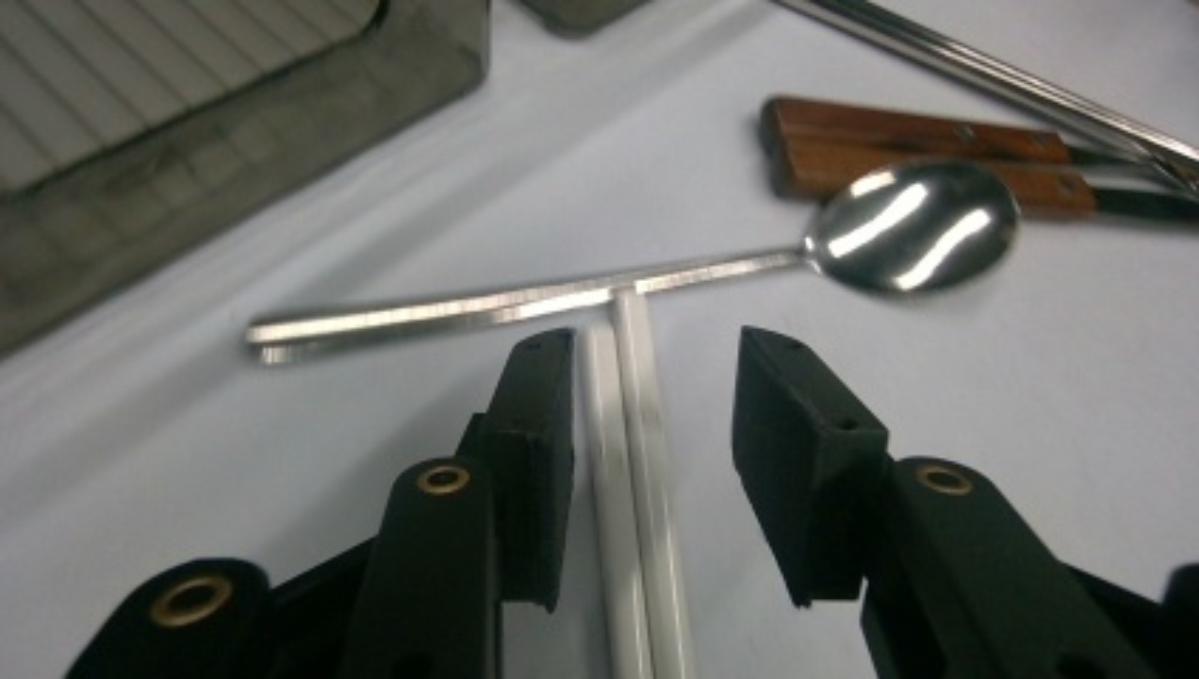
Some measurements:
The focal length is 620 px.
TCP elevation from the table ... 2 cm
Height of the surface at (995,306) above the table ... 0 cm
